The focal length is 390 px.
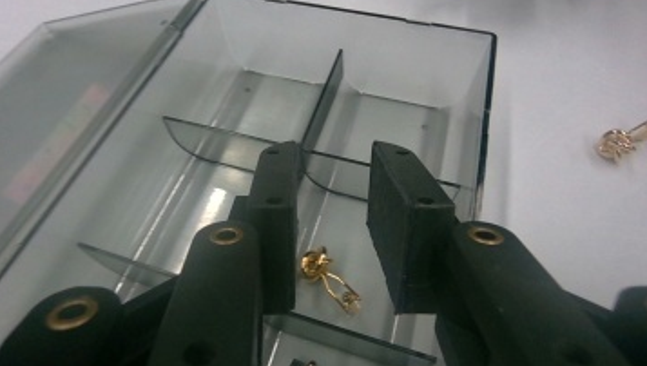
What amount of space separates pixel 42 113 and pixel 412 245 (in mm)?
205

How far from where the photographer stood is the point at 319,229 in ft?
0.51

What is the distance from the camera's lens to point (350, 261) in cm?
14.9

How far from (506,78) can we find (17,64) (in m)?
0.27

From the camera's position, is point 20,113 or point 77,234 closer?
point 77,234

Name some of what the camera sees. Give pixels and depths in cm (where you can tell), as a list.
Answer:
- clear box (432, 75)
- gold earring (328, 274): 14.4 cm

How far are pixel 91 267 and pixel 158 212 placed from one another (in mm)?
33

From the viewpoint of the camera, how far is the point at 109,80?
206mm

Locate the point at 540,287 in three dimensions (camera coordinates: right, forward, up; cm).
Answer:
(3.4, 6.2, -1.6)

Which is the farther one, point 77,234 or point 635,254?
point 635,254

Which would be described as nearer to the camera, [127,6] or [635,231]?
[635,231]

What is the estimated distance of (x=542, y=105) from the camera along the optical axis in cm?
19.4

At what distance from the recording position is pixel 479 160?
119 mm

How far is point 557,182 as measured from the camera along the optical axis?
0.17 m

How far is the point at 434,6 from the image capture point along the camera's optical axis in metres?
0.24

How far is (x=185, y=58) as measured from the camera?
0.534ft

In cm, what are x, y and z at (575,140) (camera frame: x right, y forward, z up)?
(11.5, 18.3, 1.9)

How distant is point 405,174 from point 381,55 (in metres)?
0.10
